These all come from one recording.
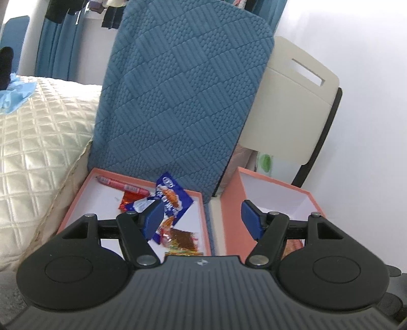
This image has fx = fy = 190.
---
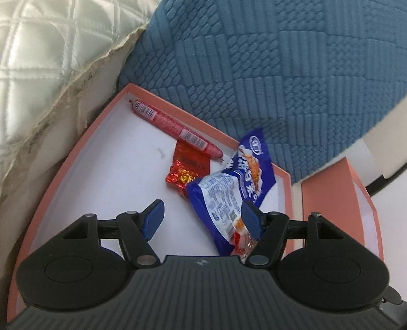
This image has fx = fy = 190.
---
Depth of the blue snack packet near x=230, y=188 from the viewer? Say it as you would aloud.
Twenty-four centimetres
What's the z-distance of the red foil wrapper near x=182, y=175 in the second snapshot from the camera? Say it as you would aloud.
Twenty-three centimetres
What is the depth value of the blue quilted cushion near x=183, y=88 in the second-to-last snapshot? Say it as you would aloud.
Forty-two centimetres
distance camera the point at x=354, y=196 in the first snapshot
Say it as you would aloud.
Fifty-four centimetres
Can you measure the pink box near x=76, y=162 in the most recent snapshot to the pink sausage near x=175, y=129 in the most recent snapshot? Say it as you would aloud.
Fourteen centimetres
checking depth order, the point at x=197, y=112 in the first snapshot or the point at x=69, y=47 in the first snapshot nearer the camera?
The point at x=197, y=112 in the first snapshot
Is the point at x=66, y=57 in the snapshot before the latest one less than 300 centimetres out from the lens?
Yes
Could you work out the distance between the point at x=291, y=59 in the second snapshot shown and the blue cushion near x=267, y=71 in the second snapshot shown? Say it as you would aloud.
Four centimetres
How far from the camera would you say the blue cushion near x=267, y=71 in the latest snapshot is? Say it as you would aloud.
Twenty-two centimetres
